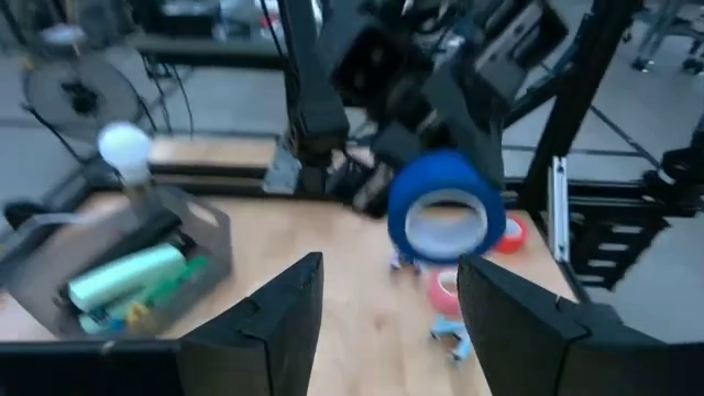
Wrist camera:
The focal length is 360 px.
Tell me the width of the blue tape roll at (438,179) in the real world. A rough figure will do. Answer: 61 millimeters
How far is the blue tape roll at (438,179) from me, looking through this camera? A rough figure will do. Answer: 169 millimeters
